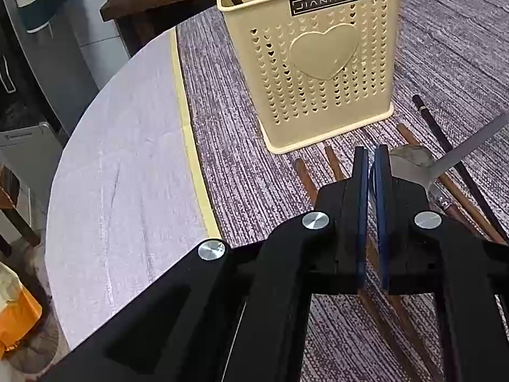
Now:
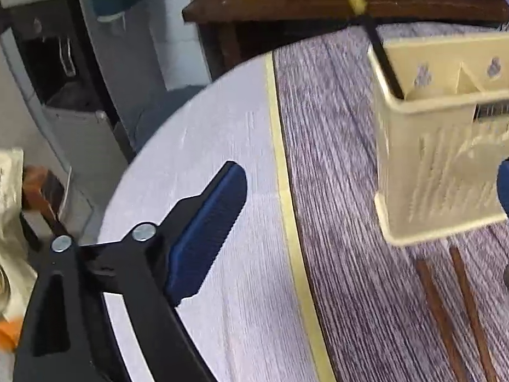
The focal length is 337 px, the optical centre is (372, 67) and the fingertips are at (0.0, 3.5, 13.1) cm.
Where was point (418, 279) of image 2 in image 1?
[298, 178]
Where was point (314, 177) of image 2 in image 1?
[210, 113]
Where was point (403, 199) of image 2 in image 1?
[263, 99]
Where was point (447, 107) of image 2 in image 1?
[263, 2]
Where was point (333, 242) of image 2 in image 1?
[225, 159]
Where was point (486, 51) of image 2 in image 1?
out of view
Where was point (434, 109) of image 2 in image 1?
[252, 5]
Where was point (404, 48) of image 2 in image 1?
out of view
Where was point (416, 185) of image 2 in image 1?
[267, 82]
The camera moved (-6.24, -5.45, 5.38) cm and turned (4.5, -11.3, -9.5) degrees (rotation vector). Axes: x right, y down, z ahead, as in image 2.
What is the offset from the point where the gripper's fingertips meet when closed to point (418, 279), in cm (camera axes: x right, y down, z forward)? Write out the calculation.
Same point in image 1: (298, 178)
Lens distortion: too large to triangulate
Estimated depth ≈ 22.5 cm
Right of the camera ≈ 3.6 cm
Down from the camera ≈ 16.6 cm
Offset = (right, down, depth) − fingertips = (3.6, 16.6, 22.5) − (0.0, 3.5, 13.1) = (3.6, 13.1, 9.4) cm
Between the fingers? no
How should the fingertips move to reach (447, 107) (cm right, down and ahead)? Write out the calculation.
Same point in image 1: (263, 2)
Lens distortion: too large to triangulate
Estimated depth ≈ 17.4 cm
Right of the camera = (x − centre x) × depth / focal length = (447 − 372) × 17.4 / 337 = 3.9 cm
Down from the camera = (y − centre y) × depth / focal length = (107 − 67) × 17.4 / 337 = 2.1 cm
Offset = (right, down, depth) − fingertips = (3.9, 2.1, 17.4) − (0.0, 3.5, 13.1) = (3.9, -1.4, 4.3) cm
Between the fingers? no
